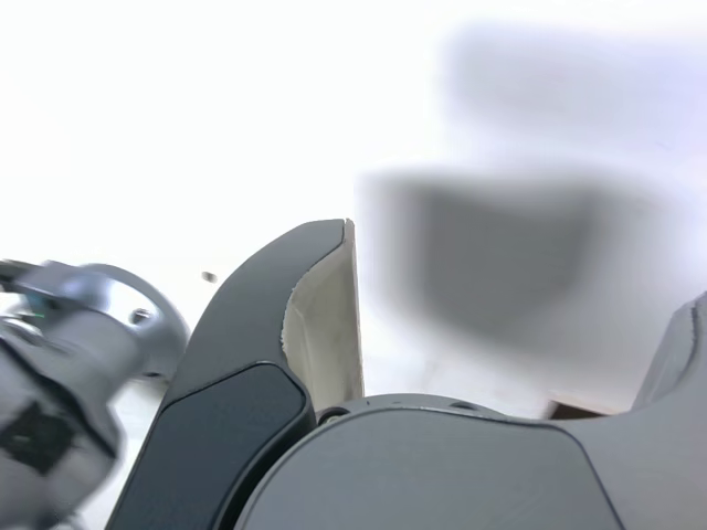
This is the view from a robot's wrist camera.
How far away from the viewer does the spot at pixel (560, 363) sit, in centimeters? Roughly 25.2 cm.
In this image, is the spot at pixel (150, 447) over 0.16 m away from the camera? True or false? false
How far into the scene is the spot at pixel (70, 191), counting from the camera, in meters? Somewhere near 0.277 m.
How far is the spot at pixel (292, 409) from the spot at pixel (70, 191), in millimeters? approx 282 mm
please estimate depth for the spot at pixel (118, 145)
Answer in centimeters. The depth is 24.9 cm.
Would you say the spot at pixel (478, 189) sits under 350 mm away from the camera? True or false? true
